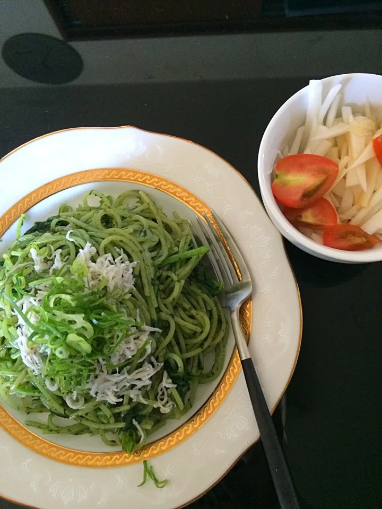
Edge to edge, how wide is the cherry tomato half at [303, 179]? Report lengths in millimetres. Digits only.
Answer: 28
